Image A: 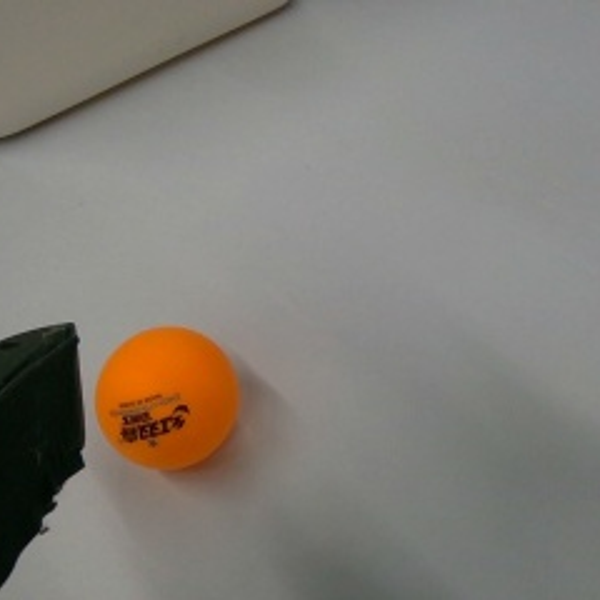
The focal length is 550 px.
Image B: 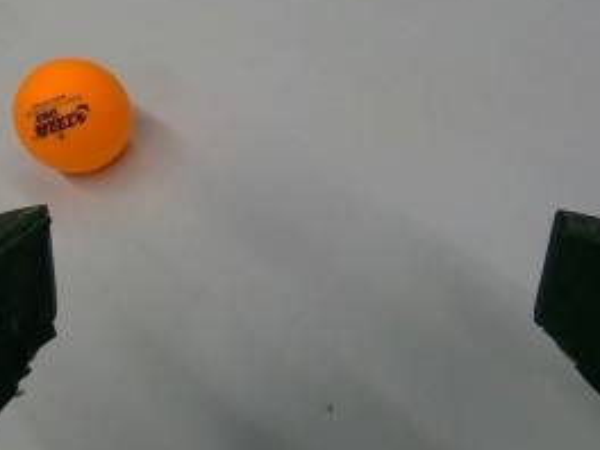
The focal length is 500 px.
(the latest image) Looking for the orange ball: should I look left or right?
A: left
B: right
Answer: A
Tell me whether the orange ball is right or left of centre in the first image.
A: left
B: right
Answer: A
